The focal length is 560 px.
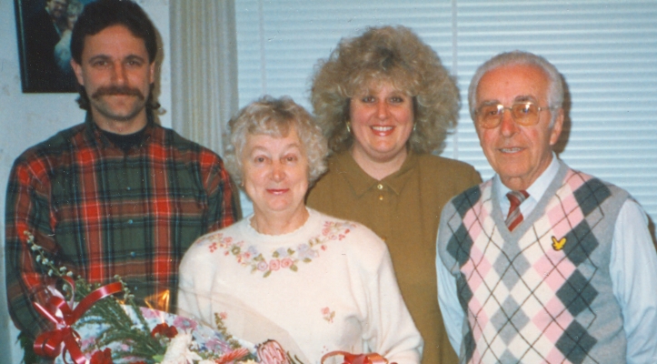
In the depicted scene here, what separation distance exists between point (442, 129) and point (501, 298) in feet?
2.71

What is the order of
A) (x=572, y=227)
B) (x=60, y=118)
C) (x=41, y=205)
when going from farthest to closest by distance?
1. (x=60, y=118)
2. (x=41, y=205)
3. (x=572, y=227)

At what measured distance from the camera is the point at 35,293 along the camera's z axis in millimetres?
1585

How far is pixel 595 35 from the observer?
3188 mm

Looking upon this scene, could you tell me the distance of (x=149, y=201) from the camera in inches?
85.9

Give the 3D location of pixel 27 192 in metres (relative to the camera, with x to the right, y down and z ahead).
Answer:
(-1.10, 0.04, 2.06)

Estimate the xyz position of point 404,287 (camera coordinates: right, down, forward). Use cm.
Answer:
(28, 39, 208)

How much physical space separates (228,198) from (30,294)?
0.76m

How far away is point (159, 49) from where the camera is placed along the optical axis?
10.2 ft

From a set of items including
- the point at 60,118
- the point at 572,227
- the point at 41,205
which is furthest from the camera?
the point at 60,118

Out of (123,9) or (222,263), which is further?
(123,9)

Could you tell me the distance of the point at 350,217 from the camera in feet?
7.20

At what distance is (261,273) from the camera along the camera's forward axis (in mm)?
1762

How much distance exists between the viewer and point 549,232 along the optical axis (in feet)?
5.45

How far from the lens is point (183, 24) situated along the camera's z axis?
9.43 ft

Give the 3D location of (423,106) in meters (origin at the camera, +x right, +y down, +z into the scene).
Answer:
(0.37, -0.29, 2.22)

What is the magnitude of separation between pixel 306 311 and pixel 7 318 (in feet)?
7.27

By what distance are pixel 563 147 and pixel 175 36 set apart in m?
2.24

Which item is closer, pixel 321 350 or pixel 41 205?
pixel 321 350

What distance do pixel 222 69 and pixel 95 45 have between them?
0.81m

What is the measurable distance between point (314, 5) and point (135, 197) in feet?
5.41

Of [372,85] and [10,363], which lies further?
[10,363]

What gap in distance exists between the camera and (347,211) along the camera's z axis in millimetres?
2205
